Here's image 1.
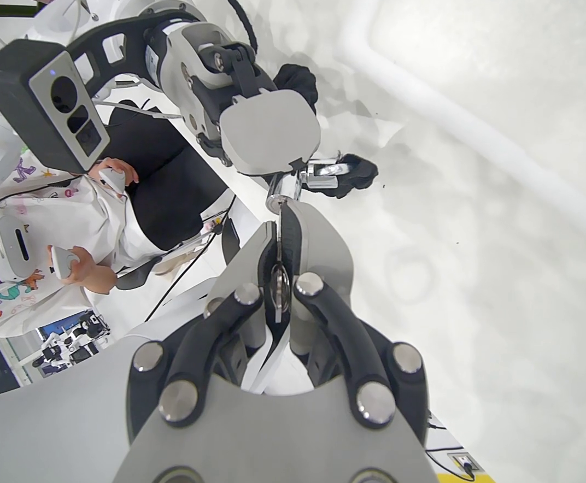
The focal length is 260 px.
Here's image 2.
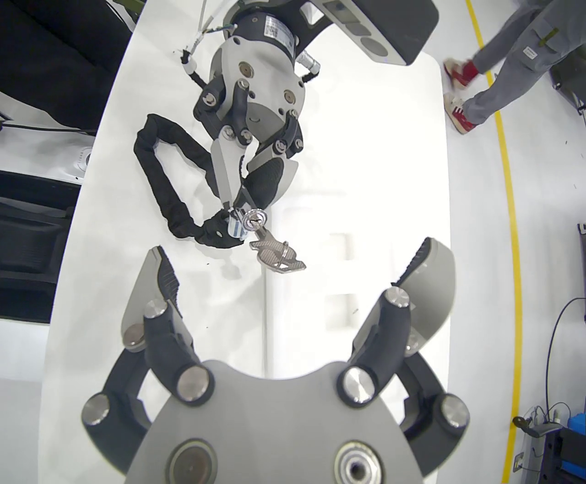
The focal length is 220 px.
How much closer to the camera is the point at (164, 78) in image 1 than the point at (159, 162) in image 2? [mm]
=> 120 millimetres
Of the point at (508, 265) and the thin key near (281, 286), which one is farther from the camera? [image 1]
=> the point at (508, 265)
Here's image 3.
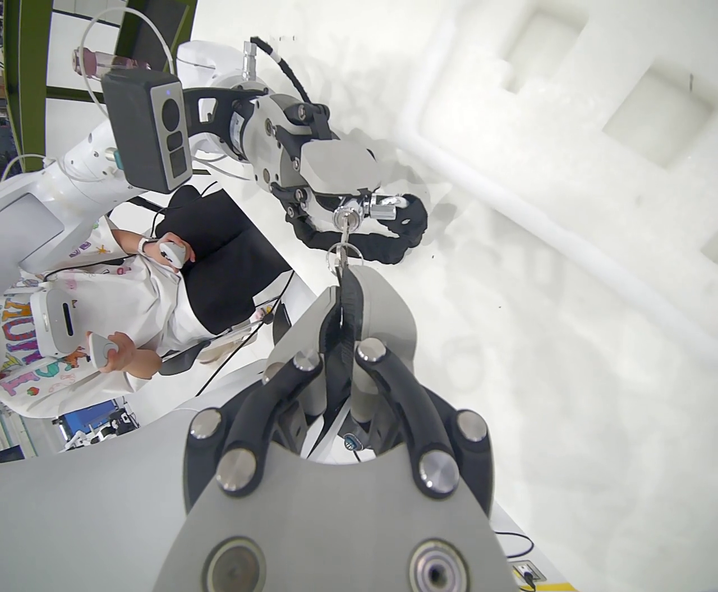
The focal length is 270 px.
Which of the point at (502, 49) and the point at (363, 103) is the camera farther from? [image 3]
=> the point at (363, 103)
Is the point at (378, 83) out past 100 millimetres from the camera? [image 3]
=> yes
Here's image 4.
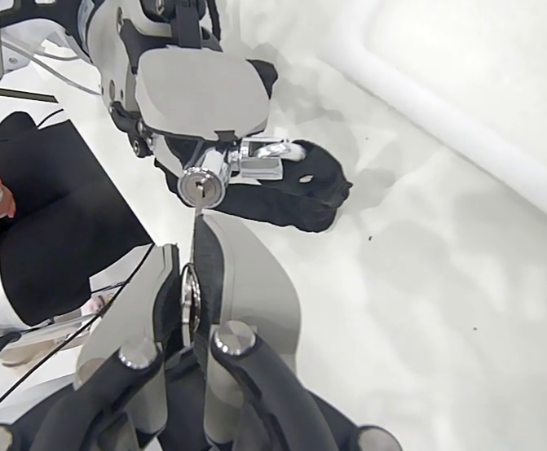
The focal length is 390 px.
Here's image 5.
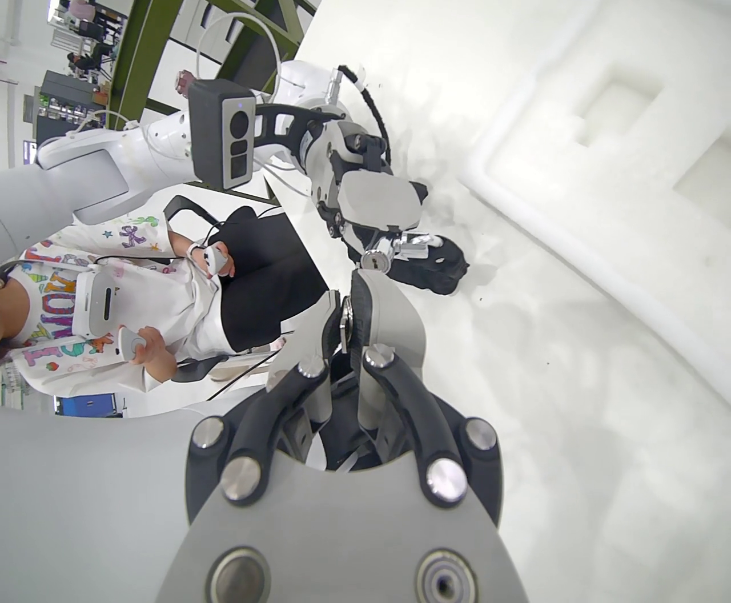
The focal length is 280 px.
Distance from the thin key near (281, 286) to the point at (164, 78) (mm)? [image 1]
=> 168 millimetres
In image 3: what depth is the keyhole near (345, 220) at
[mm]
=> 168 millimetres
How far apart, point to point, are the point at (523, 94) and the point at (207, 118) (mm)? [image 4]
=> 149 millimetres
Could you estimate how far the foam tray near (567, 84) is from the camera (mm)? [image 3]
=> 160 millimetres
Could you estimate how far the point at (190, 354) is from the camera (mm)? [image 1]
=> 67 millimetres
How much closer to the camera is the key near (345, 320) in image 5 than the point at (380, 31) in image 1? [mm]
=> 47 millimetres
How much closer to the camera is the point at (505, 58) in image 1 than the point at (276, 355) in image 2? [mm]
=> 129 millimetres
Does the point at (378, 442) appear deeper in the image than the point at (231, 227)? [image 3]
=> no
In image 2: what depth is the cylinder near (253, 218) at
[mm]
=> 148 millimetres
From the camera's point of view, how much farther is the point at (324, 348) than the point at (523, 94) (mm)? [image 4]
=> 114 millimetres
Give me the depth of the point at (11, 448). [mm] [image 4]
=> 59 millimetres
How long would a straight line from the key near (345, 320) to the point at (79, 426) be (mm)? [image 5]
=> 347 millimetres
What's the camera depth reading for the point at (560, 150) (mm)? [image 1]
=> 141 millimetres
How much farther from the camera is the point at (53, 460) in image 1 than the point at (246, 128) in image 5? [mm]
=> 44 millimetres
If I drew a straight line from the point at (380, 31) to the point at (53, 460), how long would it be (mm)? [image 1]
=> 467 millimetres
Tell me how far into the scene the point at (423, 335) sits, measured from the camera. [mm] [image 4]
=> 276 millimetres
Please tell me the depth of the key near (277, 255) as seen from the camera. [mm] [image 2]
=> 128 millimetres
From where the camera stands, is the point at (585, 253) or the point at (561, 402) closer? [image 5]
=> the point at (585, 253)
